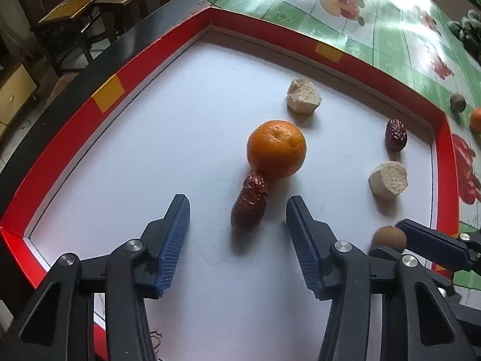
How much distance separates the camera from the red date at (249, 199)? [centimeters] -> about 11.6 centimeters
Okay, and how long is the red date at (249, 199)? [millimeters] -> about 31 millimeters
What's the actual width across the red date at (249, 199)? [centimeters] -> about 1.5 centimeters
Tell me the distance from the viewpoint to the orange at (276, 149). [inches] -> about 4.8 inches
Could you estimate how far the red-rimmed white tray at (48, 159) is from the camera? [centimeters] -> about 11.7 centimeters
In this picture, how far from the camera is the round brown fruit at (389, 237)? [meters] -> about 0.106 meters
